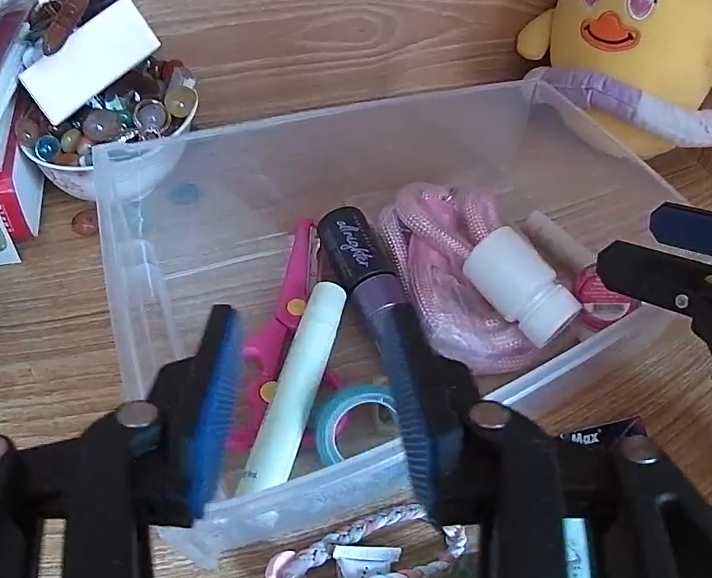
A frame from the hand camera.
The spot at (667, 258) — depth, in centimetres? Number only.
15.4
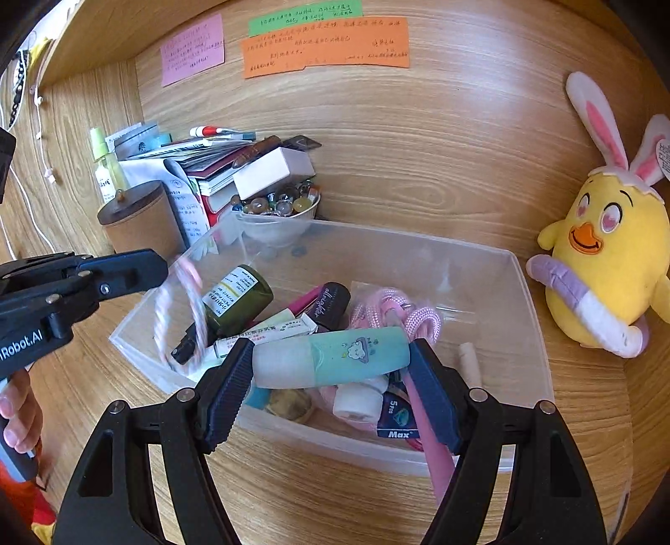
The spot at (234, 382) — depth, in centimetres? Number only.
8.8
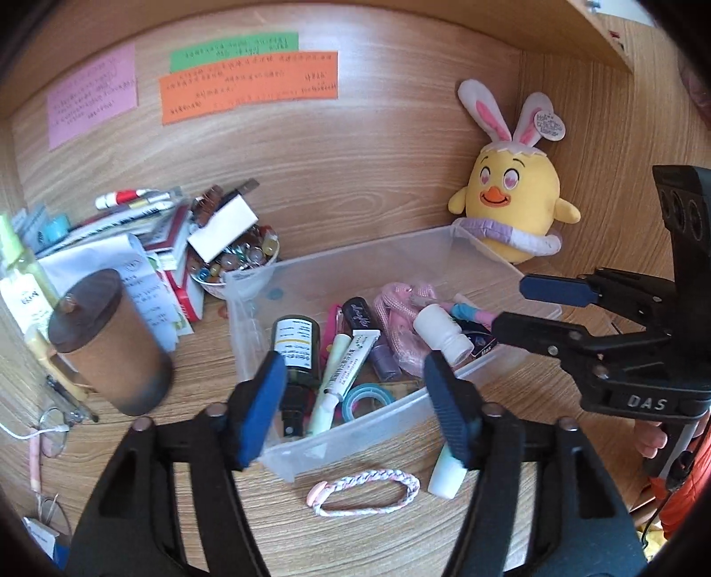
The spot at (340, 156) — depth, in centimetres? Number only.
32.2
